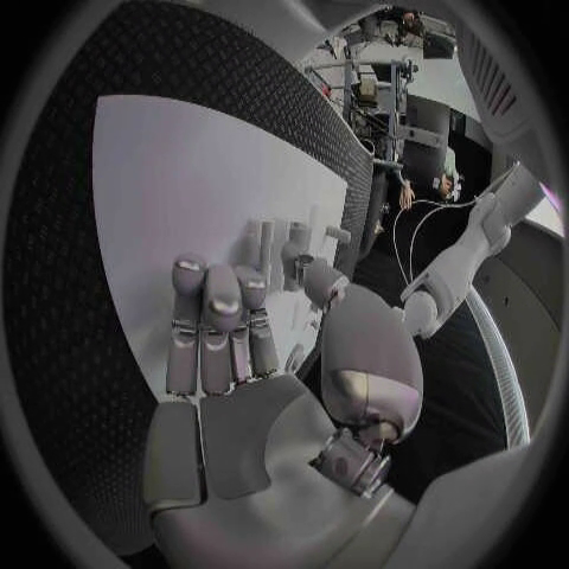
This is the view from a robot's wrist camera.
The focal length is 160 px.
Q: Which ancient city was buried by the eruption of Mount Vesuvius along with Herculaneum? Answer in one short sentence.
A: Pompeii was buried along with Herculaneum in AD 79.
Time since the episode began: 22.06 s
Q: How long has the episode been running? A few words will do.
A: 22.06 seconds
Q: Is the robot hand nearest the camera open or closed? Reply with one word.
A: Open
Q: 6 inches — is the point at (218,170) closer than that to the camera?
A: Yes
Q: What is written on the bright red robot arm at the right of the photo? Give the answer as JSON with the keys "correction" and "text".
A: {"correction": "The robot arm at the right is light grey or white, not bright red.", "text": null}
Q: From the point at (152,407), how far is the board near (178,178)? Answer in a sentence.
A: The distance is about 6.1 inches.
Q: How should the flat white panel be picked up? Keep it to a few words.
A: Grip it gently by its edges.
